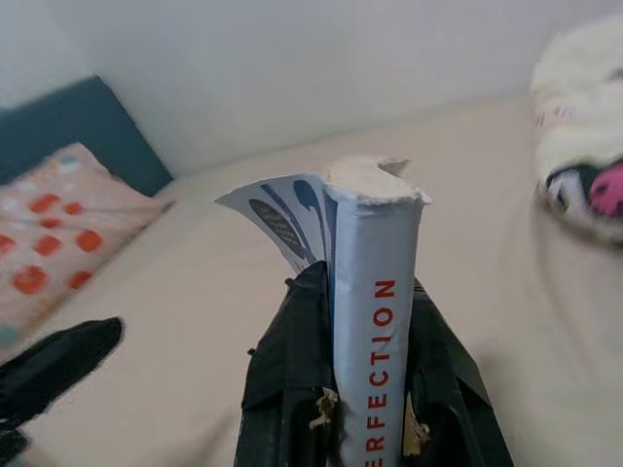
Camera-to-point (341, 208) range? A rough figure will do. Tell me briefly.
Point (341, 208) sits about 0.07 m away.

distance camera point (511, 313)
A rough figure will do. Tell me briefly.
Looks like 0.34 m.

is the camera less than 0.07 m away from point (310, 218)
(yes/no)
no

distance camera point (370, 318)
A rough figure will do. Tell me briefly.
Somewhere near 0.07 m.

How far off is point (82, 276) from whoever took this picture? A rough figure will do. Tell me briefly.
The camera is 0.99 m from point (82, 276).

